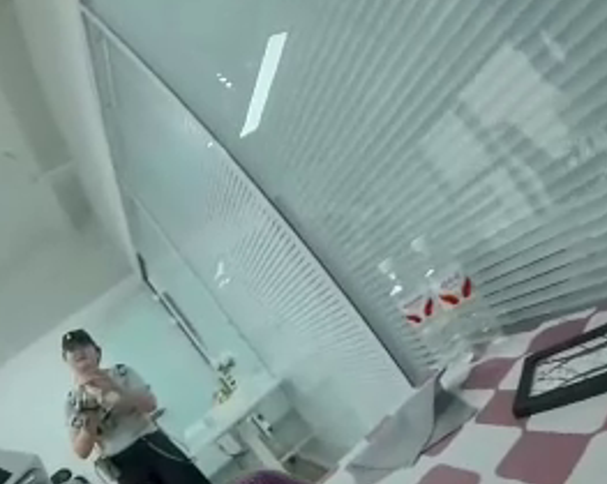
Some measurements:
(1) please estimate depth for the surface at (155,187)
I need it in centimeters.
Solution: Approx. 170 centimeters
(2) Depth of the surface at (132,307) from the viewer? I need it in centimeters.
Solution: Approx. 340 centimeters
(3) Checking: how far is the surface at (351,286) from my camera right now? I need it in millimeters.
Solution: Approx. 915 millimeters
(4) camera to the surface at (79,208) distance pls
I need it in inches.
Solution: Approx. 130 inches
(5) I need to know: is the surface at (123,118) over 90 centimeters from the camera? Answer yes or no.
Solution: Yes
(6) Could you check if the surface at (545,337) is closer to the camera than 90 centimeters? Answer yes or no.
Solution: Yes
